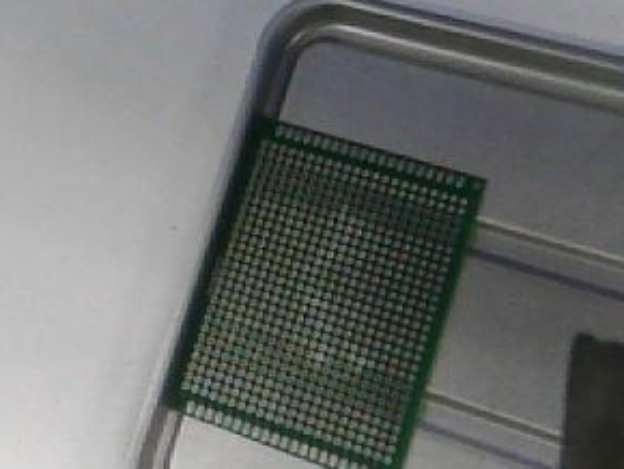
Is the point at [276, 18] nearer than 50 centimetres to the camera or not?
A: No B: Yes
B

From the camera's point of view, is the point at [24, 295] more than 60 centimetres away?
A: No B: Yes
A

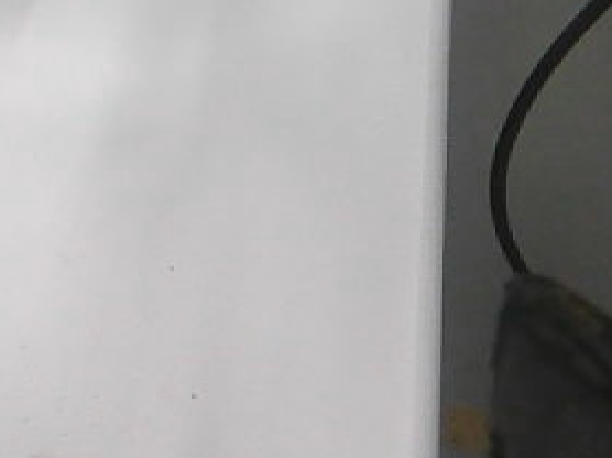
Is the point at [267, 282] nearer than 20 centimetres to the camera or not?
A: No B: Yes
A

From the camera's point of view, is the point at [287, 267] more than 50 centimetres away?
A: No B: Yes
A

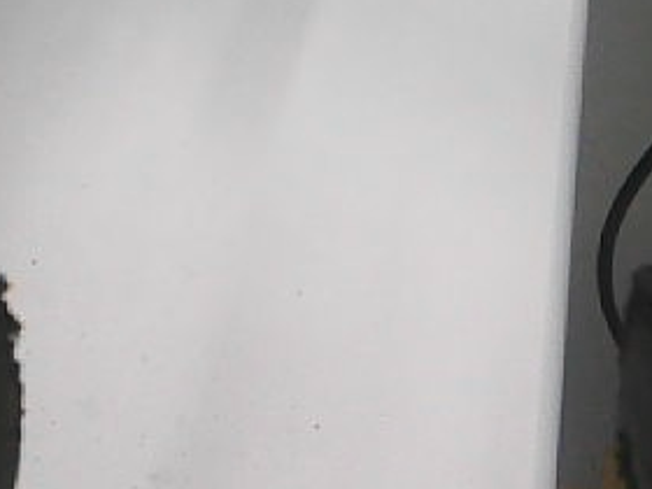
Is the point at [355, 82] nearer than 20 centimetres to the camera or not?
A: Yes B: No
B

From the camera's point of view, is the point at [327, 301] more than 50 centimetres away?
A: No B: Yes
A

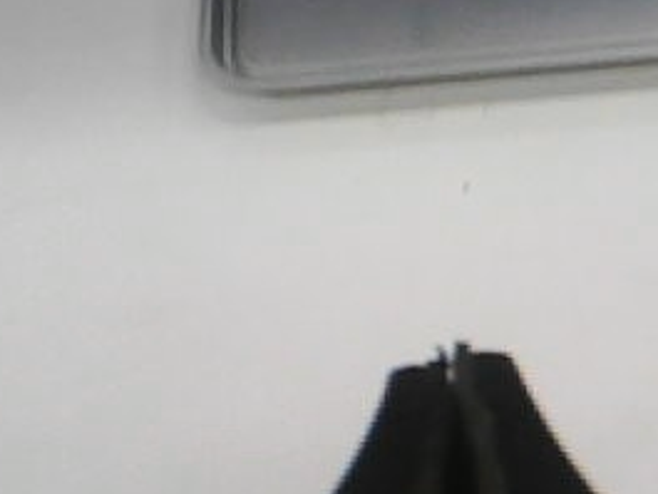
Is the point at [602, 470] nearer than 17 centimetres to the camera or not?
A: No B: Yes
A

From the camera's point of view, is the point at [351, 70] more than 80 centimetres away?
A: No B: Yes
A

